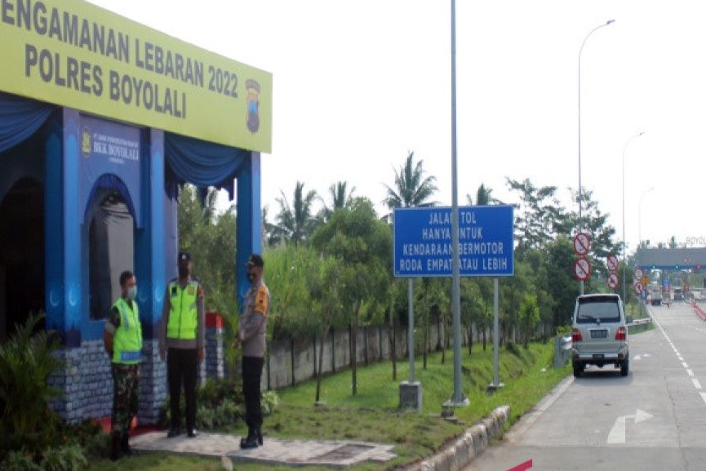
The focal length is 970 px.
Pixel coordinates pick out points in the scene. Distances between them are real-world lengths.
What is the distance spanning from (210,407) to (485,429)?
140 inches

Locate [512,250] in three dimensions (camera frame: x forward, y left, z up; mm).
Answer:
(17791, -2898, -265)

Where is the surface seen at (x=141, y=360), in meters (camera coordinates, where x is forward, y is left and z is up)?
(11.51, 2.52, -1.49)

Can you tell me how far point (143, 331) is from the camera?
1167 centimetres

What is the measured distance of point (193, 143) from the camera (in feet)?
42.3

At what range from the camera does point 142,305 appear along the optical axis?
11.7 m

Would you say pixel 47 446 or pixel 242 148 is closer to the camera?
pixel 47 446

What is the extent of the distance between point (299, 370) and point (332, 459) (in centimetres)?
1767

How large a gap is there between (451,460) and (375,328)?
78.7ft

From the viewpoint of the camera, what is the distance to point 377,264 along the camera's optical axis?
76.2 feet

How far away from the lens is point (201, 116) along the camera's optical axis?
12.7m

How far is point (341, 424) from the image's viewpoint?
12.0 metres

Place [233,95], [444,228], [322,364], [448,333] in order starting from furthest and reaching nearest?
[448,333] > [322,364] > [444,228] > [233,95]

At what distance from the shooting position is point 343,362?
31377mm

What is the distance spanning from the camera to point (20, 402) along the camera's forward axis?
354 inches

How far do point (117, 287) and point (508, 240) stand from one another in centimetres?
788

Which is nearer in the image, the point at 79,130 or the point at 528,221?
the point at 79,130

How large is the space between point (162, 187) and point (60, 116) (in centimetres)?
200

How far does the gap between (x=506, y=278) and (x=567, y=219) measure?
2001 cm

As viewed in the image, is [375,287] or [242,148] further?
[375,287]

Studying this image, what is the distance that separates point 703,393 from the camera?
19016 millimetres

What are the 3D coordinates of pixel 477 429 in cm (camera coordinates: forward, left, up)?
(1237, -157, -245)

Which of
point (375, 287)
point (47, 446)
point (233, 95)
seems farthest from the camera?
point (375, 287)
